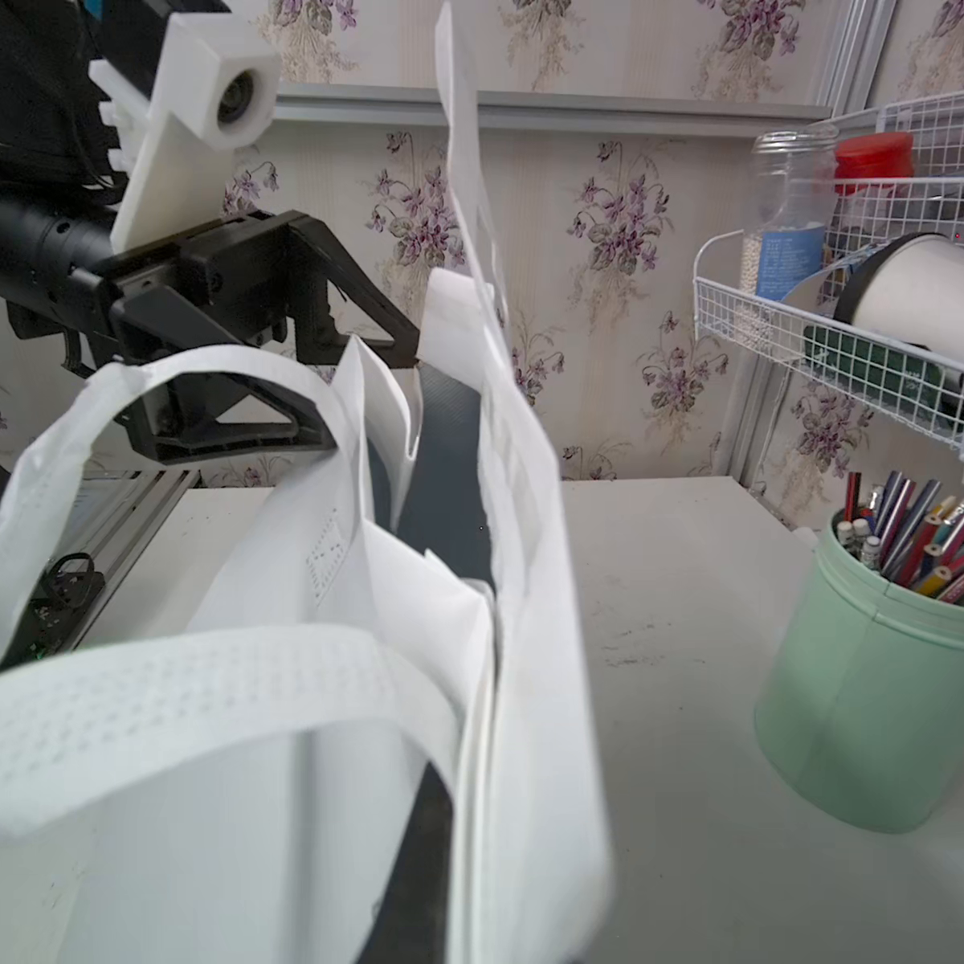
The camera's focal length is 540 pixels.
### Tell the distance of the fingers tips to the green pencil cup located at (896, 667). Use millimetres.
around 304 millimetres

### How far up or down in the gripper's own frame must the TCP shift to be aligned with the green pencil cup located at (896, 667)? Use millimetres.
down: 123 millimetres

